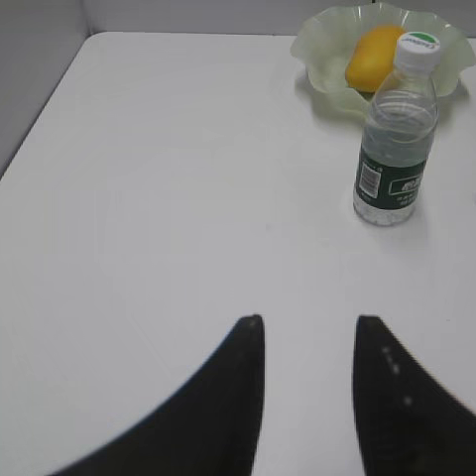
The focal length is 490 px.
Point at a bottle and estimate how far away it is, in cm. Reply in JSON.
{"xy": [400, 126], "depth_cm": 37.8}
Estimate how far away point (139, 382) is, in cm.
35.6
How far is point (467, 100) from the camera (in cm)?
59.1
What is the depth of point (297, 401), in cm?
34.8
